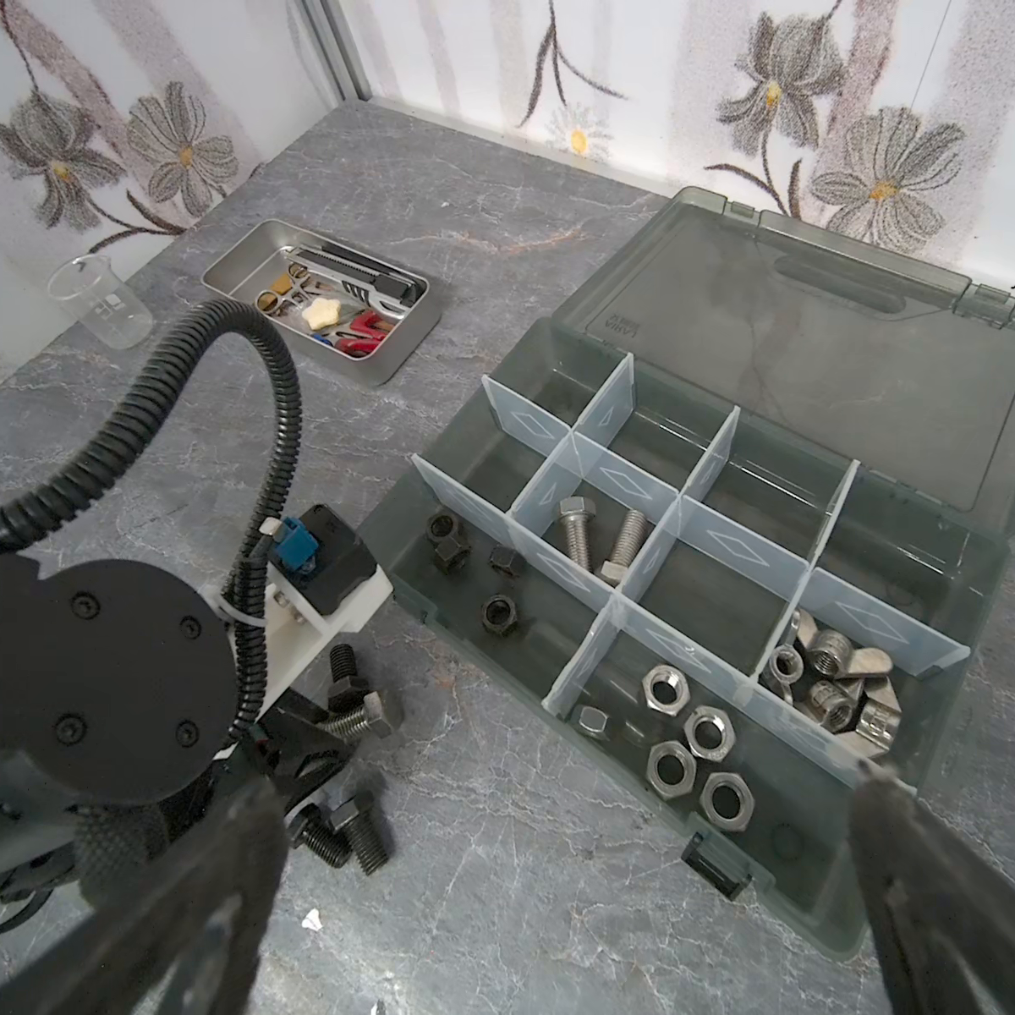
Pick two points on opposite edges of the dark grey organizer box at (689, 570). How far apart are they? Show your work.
Physical size ≈ 39.7 cm
Opposite edges: (598, 763), (846, 238)
Apparent size = √((846 − 598)² + (763 − 238)²) = 581 px
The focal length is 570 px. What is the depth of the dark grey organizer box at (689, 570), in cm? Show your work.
Distance = focal length × physical size ÷ apparent size = 570 × 39.7 ÷ 581 = 38.9 cm
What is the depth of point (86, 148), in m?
0.53
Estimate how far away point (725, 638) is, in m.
0.32
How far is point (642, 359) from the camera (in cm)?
40.0
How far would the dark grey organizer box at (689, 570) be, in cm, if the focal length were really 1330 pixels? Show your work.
Distance = focal length × physical size ÷ apparent size = 1330 × 39.7 ÷ 581 = 90.9 cm
